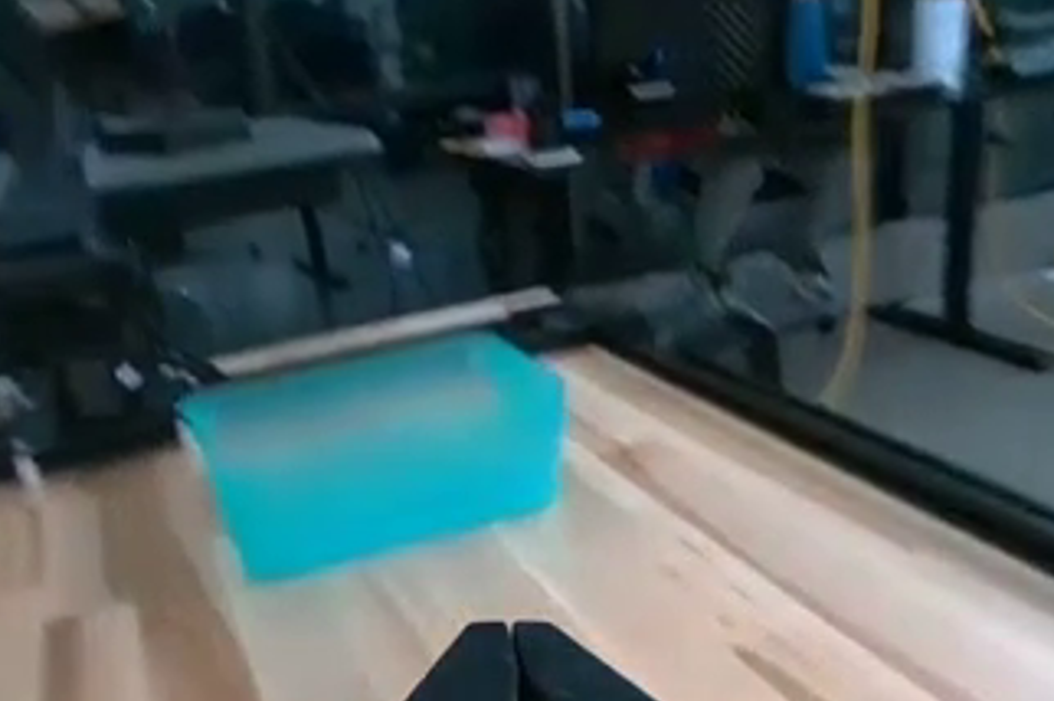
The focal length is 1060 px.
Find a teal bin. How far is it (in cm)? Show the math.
Pixel: (381, 450)
Opposite edges: (212, 493), (564, 400)
Apparent span = sqrt((564 - 212)**2 + (493 - 400)**2) = 364 px
True span ~ 17.4 cm
Distance from the camera = focal length * true span / apparent span = 1060 * 17.4 / 364 = 50.7 cm
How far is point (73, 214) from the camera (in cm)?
65.5
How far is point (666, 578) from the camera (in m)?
0.462
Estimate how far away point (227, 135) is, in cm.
118.2
